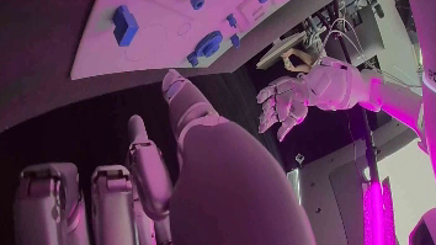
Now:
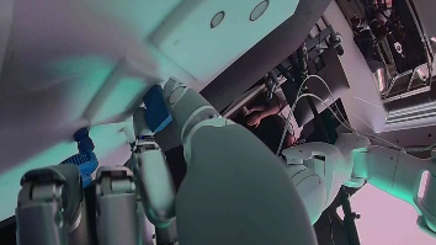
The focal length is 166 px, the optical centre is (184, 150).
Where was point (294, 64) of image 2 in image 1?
[332, 15]
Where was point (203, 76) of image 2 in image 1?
[277, 5]
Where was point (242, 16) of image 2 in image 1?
out of view
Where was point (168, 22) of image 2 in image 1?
out of view
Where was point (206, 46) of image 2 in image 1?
out of view
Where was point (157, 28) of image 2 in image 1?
out of view
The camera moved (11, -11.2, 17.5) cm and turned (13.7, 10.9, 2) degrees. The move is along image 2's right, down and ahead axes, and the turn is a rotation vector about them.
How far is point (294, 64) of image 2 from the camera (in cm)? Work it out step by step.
Same point in image 1: (332, 15)
Lens distortion: too large to triangulate
Estimated depth: about 62.0 cm
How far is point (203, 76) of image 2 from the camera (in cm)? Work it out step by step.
Same point in image 1: (277, 5)
Lens distortion: too large to triangulate
Estimated depth: about 18.2 cm
